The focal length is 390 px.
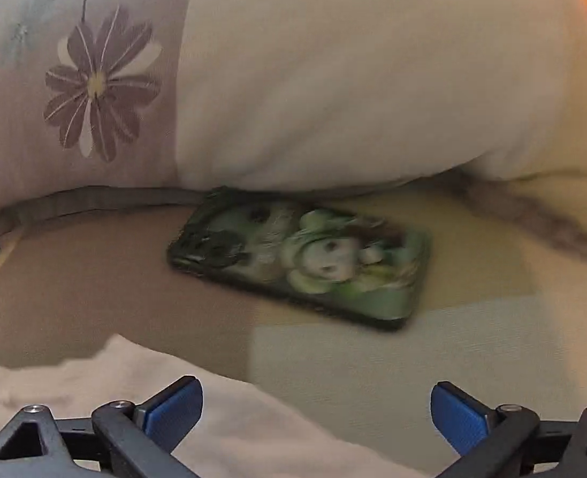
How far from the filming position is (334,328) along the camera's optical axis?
208 millimetres

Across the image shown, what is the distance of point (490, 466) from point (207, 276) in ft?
0.658

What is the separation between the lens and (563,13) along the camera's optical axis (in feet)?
0.550

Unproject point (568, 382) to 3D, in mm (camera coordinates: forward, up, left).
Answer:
(161, -70, -142)

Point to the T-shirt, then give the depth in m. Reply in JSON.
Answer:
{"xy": [236, 427], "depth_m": 0.173}

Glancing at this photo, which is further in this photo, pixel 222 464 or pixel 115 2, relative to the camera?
pixel 115 2

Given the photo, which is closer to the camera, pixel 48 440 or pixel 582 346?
pixel 48 440

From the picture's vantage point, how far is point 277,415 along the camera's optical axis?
0.579 ft

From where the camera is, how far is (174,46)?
20.2 centimetres

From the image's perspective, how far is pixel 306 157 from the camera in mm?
215

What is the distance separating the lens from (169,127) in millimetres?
219

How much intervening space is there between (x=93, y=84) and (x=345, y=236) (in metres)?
0.188

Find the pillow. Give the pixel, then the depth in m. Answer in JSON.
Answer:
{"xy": [332, 58], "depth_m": 0.190}

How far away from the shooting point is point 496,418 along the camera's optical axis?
8.4 cm

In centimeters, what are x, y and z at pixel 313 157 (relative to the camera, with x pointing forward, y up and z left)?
(21.4, 4.4, -1.0)

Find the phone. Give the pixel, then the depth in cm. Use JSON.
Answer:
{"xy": [305, 256], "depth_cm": 23.6}

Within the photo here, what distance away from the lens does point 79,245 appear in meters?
0.289

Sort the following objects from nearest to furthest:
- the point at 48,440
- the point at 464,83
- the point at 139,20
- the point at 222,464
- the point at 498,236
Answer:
the point at 48,440 < the point at 222,464 < the point at 464,83 < the point at 139,20 < the point at 498,236

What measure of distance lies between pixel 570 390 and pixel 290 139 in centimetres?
19.9

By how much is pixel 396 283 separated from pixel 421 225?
0.185 ft
